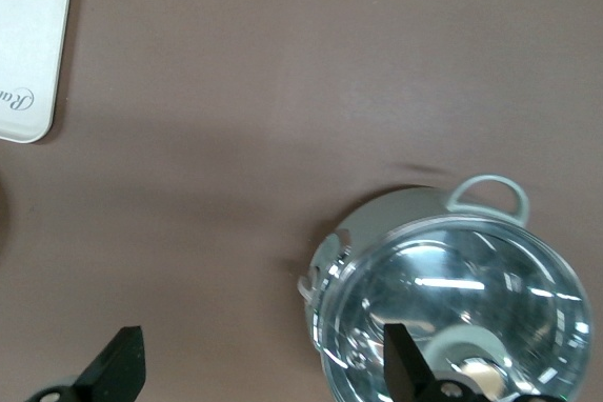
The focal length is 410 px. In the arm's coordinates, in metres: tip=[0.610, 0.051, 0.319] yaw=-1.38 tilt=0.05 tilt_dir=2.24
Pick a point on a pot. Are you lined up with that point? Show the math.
Pot: at (451, 314)
Spot straight below the gripper: (291, 196)
Offset right in the image ~ 0.173 m
Offset up in the image ~ -0.120 m
Image right, in the arm's axes = (cos(yaw), sin(yaw)) = (cos(-1.38), sin(-1.38)) = (0.190, -0.982)
Image up, in the arm's axes = (-sin(yaw), cos(yaw)) = (0.982, 0.190)
Move = offset right * image right + offset up * image up = 0.173 * (0.190, -0.982) + (-0.120) * (0.982, 0.190) = (-0.085, -0.193) m
Target = tip + move = (0.610, 0.051) + (-0.085, -0.193) = (0.525, -0.142) m
Length of the move = sqrt((-0.085)**2 + (-0.193)**2) = 0.211 m
Lined up (within 0.02 m)? 0.211 >= 0.02, so no
